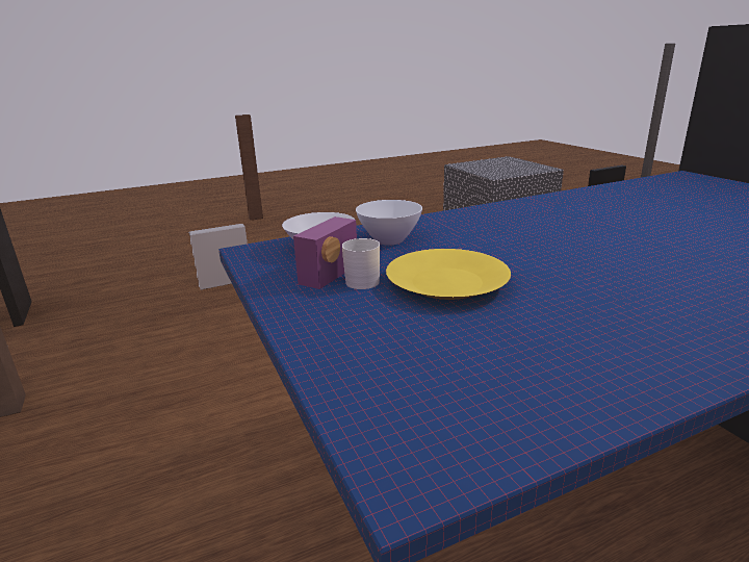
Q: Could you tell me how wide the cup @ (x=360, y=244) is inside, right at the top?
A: 6 cm
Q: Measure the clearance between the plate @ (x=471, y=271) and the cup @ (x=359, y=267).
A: 1 cm
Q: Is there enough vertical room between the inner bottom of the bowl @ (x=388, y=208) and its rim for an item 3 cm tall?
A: yes
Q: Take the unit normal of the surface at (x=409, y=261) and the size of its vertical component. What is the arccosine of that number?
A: 29°
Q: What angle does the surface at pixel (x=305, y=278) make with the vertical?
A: 0°
